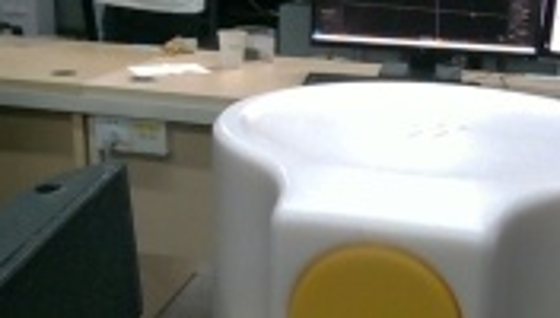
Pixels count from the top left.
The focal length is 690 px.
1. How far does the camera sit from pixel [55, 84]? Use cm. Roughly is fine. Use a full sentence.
Pixel [55, 84] has a depth from the camera of 158 cm.
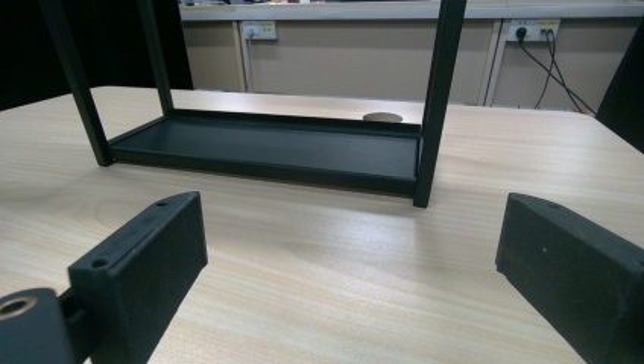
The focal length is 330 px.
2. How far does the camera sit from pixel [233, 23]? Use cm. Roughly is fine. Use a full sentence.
Pixel [233, 23] has a depth from the camera of 157 cm.
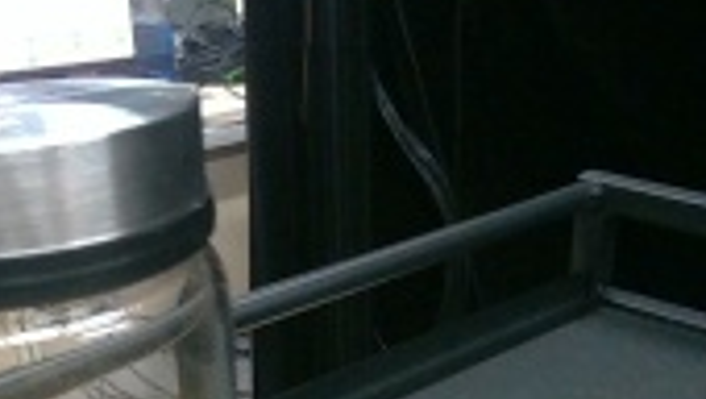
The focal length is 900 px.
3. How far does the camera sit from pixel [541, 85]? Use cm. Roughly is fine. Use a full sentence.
Pixel [541, 85] has a depth from the camera of 128 cm.
